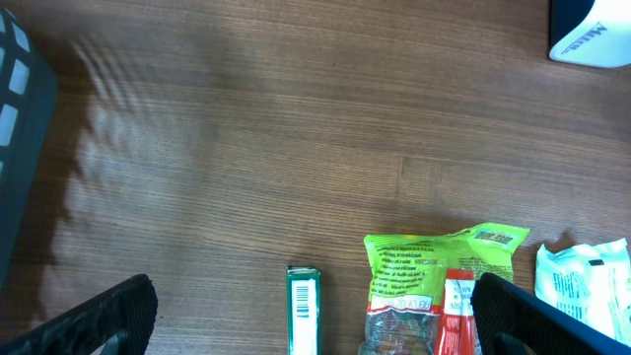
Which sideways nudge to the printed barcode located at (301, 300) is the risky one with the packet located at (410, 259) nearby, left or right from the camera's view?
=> Right.
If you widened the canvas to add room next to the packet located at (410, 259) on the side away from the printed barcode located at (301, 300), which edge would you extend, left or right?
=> Right.
